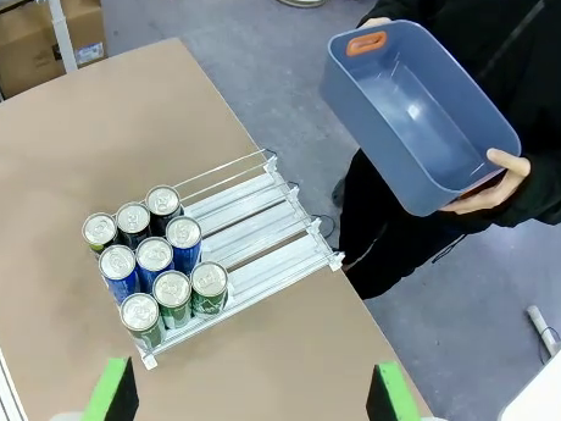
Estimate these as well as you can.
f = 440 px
Say whether point (54,90) is located less than 120 cm from the camera that shot this. Answer yes or no.
yes
Which of point (290,359) and point (156,27) is at the front, depth-wise?
point (290,359)
Determine whether point (53,18) is positioned farther from the camera than point (209,65). Answer yes or no.
no
Estimate depth: point (31,166).
77.1 cm
